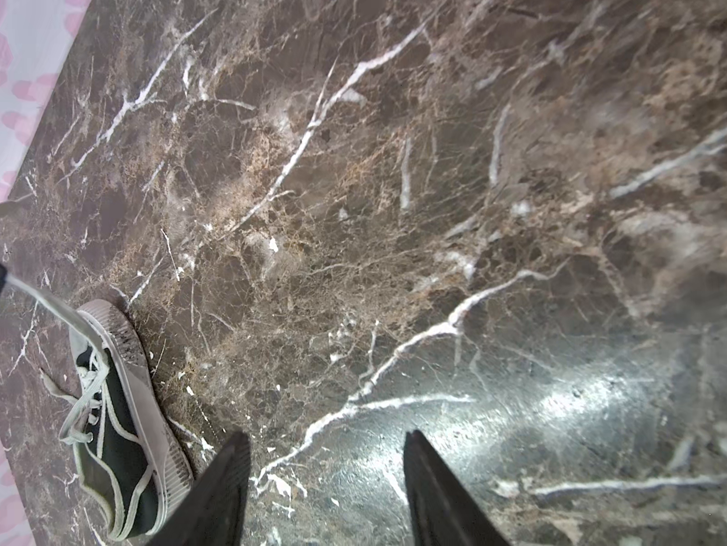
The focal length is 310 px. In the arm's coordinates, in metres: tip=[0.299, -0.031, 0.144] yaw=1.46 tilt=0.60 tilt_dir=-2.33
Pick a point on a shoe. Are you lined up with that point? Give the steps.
Shoe: pixel (117, 426)
Where the gripper would land if lowered vertically: (415, 330)
Gap right in the picture ~ -0.281 m
Gap up in the picture ~ -0.117 m
Picture right, in the arm's axes = (cos(yaw), sin(yaw)) = (cos(1.46), sin(1.46)) = (0.111, 0.994)
Picture up, in the arm's axes = (-sin(yaw), cos(yaw)) = (-0.994, 0.111)
Move = gap right * picture right + gap up * picture up = -0.281 * (0.111, 0.994) + (-0.117) * (-0.994, 0.111) = (0.085, -0.292) m
Goal = tip + move = (0.299, -0.031) + (0.085, -0.292) = (0.384, -0.323) m
Distance to move = sqrt(0.085**2 + (-0.292)**2) = 0.304 m
Lined up (within 0.02 m)? 0.304 >= 0.02, so no
